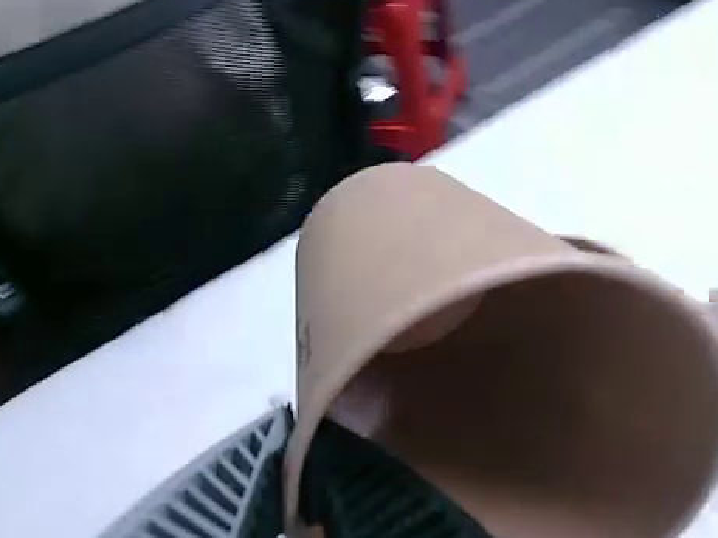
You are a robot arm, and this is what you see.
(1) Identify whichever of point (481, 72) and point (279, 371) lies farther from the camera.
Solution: point (481, 72)
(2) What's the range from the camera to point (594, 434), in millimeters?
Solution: ~166mm
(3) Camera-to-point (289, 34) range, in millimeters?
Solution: ~592mm
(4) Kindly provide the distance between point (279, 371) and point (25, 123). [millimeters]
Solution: ~276mm
